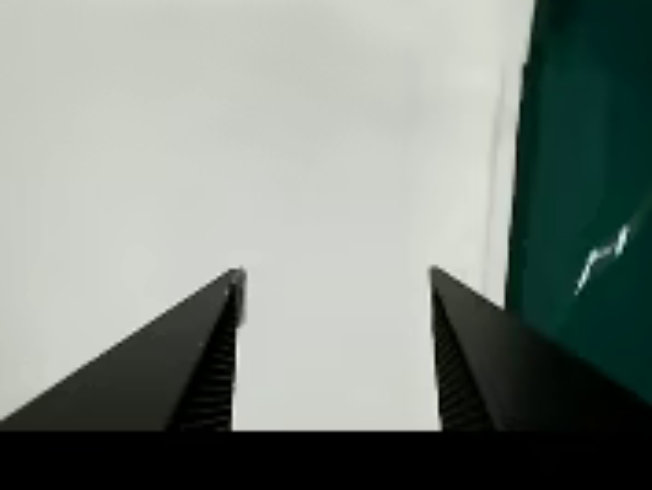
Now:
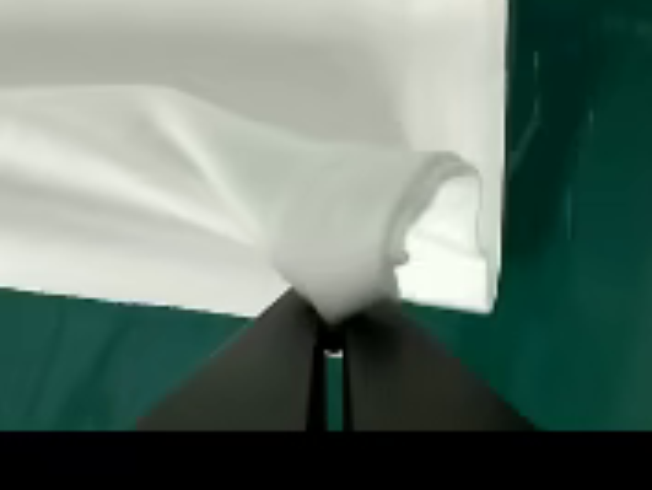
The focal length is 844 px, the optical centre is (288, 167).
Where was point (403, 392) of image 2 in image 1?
on the gripper
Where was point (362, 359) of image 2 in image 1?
on the gripper
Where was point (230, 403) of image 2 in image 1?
on the gripper
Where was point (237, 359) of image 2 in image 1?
on the gripper
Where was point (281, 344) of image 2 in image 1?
on the gripper
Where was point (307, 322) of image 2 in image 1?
on the gripper
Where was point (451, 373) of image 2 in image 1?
on the gripper
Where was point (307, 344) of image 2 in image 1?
on the gripper
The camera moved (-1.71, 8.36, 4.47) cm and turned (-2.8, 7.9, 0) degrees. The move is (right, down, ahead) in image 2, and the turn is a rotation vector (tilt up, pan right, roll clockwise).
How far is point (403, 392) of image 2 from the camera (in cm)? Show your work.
In image 1: it moves with the camera, so can't triangulate
Depth ~ 11.2 cm
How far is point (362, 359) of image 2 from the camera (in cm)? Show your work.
In image 1: it moves with the camera, so can't triangulate
Depth ~ 12.5 cm
